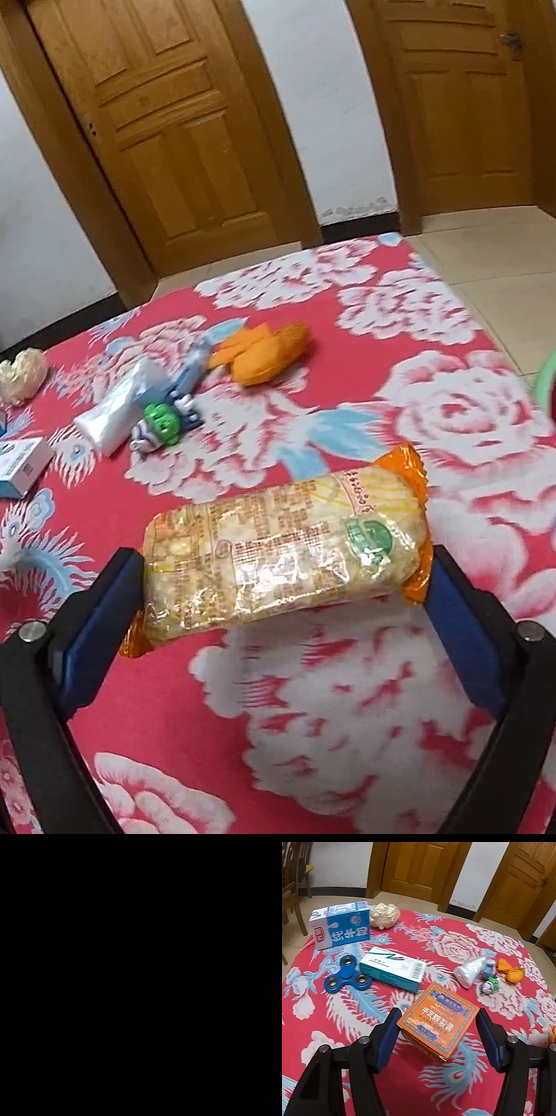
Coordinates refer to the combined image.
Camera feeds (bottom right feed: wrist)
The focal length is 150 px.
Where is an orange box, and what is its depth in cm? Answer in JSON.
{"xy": [438, 1021], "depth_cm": 10.1}
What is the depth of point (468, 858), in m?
1.19
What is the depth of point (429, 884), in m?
1.60
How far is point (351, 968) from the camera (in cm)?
18.8
